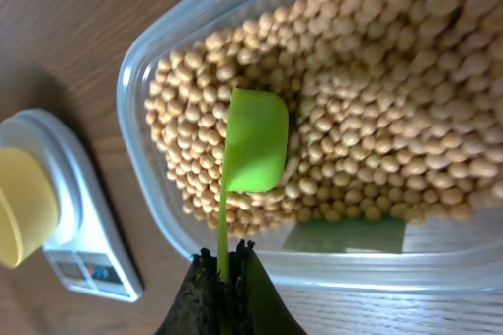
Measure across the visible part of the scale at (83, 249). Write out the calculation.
Real span ~ 22.0 cm
Edge pixels: (23, 111), (109, 298)
Span in pixels = sqrt((109 - 23)**2 + (298 - 111)**2) = 206 px
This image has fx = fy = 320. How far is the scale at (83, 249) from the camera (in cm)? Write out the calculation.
Depth = focal length * real span / span in pixels = 320 * 22.0 / 206 = 34.2 cm
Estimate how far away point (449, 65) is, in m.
0.098
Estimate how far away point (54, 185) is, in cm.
30.0
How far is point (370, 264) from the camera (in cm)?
11.5
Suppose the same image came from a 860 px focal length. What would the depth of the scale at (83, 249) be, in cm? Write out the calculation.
Depth = focal length * real span / span in pixels = 860 * 22.0 / 206 = 91.8 cm
